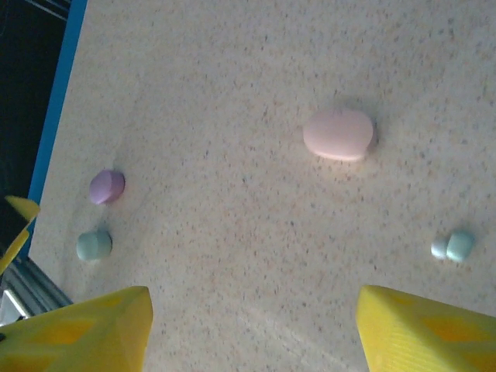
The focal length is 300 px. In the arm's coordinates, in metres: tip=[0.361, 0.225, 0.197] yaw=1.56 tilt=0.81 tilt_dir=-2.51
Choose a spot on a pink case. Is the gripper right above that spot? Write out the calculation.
Pink case: pixel (339, 134)
Spot straight below the gripper: (374, 260)
Gap right in the image ≈ -0.015 m
Gap up in the image ≈ 0.102 m
Image right, in the arm's axes = (cos(yaw), sin(yaw)) = (cos(1.56), sin(1.56)) = (0.011, 1.000)
Image up, in the arm's axes = (-sin(yaw), cos(yaw)) = (-1.000, 0.011)
Move = gap right × image right + gap up × image up = -0.015 × (0.011, 1.000) + 0.102 × (-1.000, 0.011) = (-0.102, -0.014) m
New position = tip + move = (0.361, 0.225) + (-0.102, -0.014) = (0.259, 0.211) m
Distance to move = √((-0.102)² + (-0.014)²) = 0.103 m
Lined up (within 0.02 m)? 0.103 ≥ 0.02, so no
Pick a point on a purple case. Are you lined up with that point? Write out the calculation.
Purple case: pixel (106, 187)
Spot straight below the gripper: (374, 260)
Gap right in the image ≈ -0.345 m
Gap up in the image ≈ 0.092 m
Image right, in the arm's axes = (cos(yaw), sin(yaw)) = (cos(1.56), sin(1.56)) = (0.011, 1.000)
Image up, in the arm's axes = (-sin(yaw), cos(yaw)) = (-1.000, 0.011)
Move = gap right × image right + gap up × image up = -0.345 × (0.011, 1.000) + 0.092 × (-1.000, 0.011) = (-0.096, -0.344) m
New position = tip + move = (0.361, 0.225) + (-0.096, -0.344) = (0.265, -0.119) m
Distance to move = √((-0.096)² + (-0.344)²) = 0.357 m
Lined up (within 0.02 m)? 0.357 ≥ 0.02, so no
